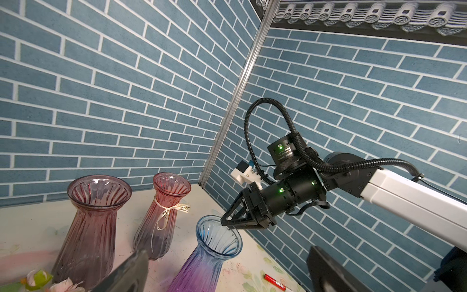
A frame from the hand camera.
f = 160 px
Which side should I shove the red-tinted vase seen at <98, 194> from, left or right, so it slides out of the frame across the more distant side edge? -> left
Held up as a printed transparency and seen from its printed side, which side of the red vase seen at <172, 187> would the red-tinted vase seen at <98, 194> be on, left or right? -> left
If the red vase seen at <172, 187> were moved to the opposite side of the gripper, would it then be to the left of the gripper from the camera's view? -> no
